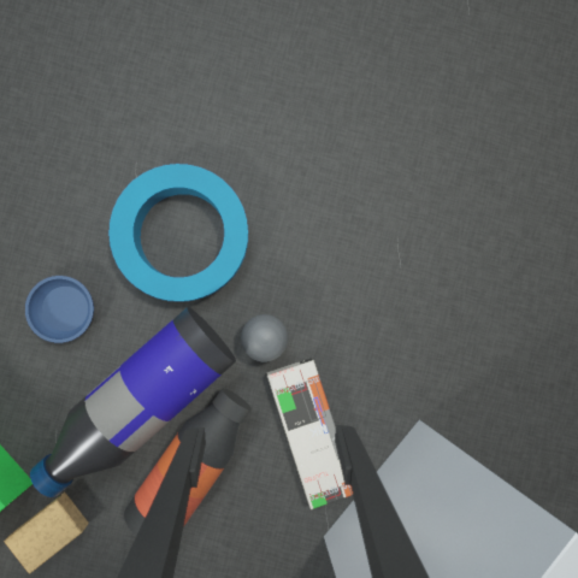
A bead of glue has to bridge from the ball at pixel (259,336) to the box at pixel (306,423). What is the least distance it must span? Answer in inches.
0.5in
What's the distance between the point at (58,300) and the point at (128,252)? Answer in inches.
3.1in
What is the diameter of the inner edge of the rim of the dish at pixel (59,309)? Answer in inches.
2.0in
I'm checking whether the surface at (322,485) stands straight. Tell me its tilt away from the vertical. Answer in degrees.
90 deg
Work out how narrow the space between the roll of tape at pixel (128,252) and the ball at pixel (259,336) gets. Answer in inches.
1.4in
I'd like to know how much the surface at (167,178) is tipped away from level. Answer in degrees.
0 deg
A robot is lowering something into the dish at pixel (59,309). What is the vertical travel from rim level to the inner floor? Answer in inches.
0.4in
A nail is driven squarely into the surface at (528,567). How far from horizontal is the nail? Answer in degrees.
0 deg
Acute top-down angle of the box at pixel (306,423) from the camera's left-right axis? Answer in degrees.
72 deg
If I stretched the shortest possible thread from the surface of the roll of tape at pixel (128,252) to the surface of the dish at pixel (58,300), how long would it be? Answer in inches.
1.4in
